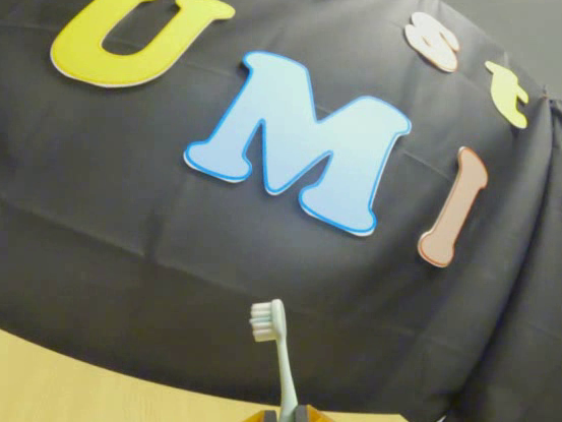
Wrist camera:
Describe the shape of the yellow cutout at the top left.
It is curved like a letter U.
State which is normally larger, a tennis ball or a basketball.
A basketball is normally larger than a tennis ball.
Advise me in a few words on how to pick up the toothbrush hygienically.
By the handle, avoiding the bristles.
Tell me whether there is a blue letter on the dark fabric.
Yes, there is a light blue letter on the dark fabric.
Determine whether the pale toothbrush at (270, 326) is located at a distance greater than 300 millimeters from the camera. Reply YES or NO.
NO
